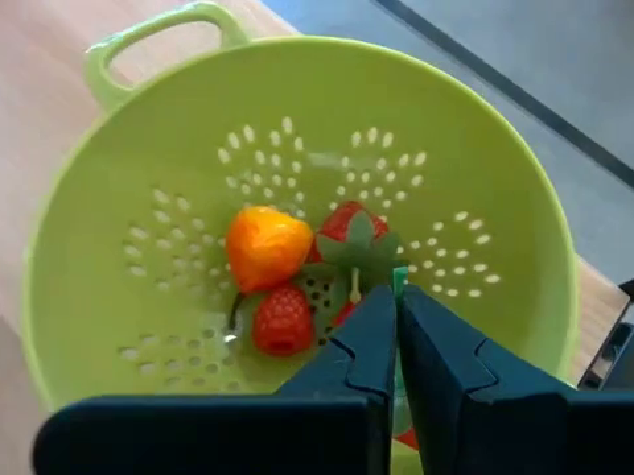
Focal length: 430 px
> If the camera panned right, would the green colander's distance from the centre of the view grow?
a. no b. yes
a
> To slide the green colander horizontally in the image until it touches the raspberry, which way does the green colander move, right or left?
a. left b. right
a
